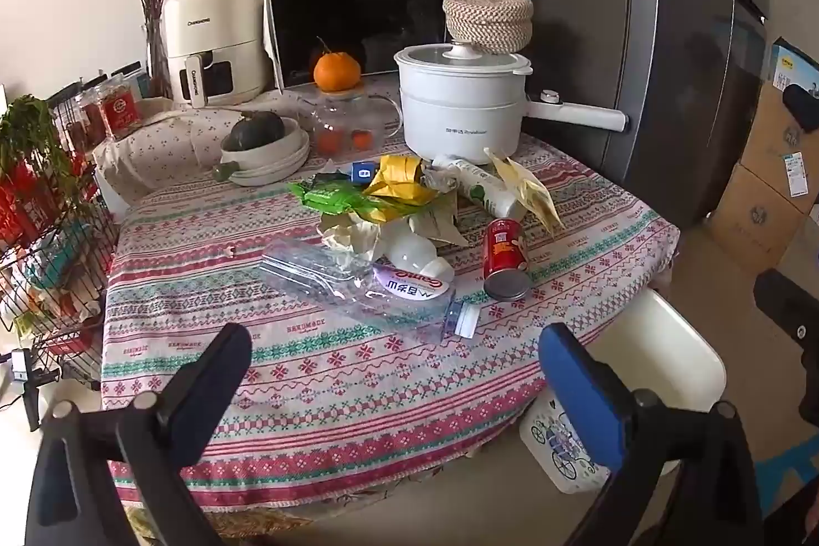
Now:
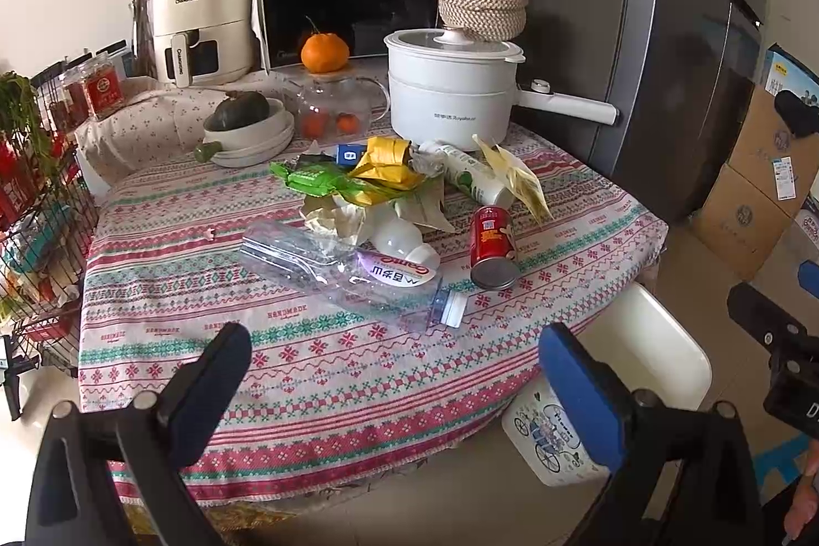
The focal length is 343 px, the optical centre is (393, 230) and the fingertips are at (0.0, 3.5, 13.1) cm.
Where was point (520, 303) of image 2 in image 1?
[533, 313]
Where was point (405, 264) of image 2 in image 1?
[419, 277]
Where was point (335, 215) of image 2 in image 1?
[351, 232]
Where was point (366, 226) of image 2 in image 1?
[382, 242]
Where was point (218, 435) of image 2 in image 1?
[238, 444]
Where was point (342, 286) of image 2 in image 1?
[359, 300]
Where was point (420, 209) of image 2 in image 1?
[434, 224]
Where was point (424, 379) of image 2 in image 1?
[439, 389]
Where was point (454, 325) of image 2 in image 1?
[467, 336]
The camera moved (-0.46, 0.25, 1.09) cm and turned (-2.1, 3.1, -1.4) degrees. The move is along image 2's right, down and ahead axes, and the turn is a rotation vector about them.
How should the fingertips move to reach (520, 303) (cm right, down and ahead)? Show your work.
Match in image 1: (533, 313)
Lens distortion: too large to triangulate
Estimated depth ~ 33.6 cm
Right of the camera ~ 13.3 cm
Down from the camera ~ 7.7 cm
Offset = (right, down, depth) - fingertips = (13.3, 7.7, 33.6) - (0.0, 3.5, 13.1) = (13.3, 4.2, 20.5) cm
Would closing now pinch that exact spot? no
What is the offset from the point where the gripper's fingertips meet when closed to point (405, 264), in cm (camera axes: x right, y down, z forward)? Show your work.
Match in image 1: (419, 277)
Lens distortion: small
With the camera's turn undone = (419, 277) rotated by (2.1, -3.1, 1.4) degrees = (399, 265)
Shift in x = 399 - 405 = -6 px, too small to triangulate
Estimated depth ~ 29.7 cm
Right of the camera = (x - centre x) * depth / focal length = (405 - 393) * 29.7 / 343 = 1.0 cm
Down from the camera = (y - centre y) * depth / focal length = (264 - 230) * 29.7 / 343 = 2.9 cm
Offset = (right, down, depth) - fingertips = (1.0, 2.9, 29.7) - (0.0, 3.5, 13.1) = (1.0, -0.6, 16.6) cm
Would closing now pinch that exact spot? no
